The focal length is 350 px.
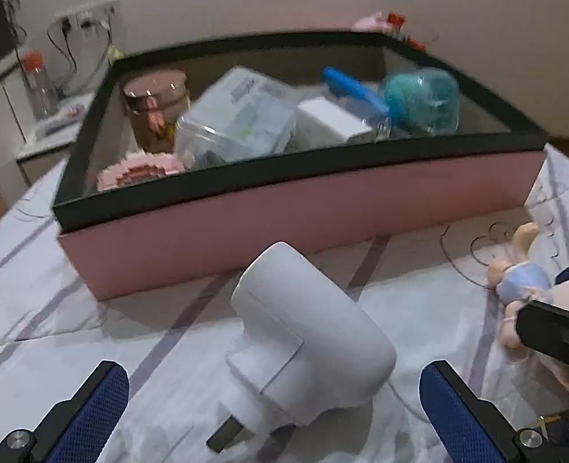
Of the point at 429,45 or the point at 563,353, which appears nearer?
the point at 563,353

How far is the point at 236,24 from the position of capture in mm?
1105

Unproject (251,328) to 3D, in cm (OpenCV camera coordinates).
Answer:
(-1.0, 3.0, 10.4)

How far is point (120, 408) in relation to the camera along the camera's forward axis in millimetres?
94

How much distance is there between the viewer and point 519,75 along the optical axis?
1445 millimetres

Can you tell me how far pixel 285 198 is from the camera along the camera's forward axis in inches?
5.82

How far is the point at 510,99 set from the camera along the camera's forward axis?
1.545 m

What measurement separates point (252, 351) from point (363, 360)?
0.034 m

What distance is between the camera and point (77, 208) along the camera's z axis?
122 millimetres

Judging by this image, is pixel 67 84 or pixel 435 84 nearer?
pixel 435 84

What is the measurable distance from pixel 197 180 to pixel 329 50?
10.58 inches

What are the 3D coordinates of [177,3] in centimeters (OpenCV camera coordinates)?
(-35.5, -80.2, 99.6)

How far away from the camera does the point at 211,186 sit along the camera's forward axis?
13.5 centimetres

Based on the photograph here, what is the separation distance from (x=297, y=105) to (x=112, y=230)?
13.2 cm

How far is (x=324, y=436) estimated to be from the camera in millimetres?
110

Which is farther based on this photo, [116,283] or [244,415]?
[116,283]

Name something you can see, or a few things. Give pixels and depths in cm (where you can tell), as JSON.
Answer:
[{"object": "teal container", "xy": [420, 100], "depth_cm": 22.9}, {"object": "white plug adapter", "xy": [308, 338], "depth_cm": 9.6}, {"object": "clear plastic case", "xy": [234, 120]}, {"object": "copper-lidded jar", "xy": [157, 106], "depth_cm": 20.9}]

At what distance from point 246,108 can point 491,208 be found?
6.45 inches
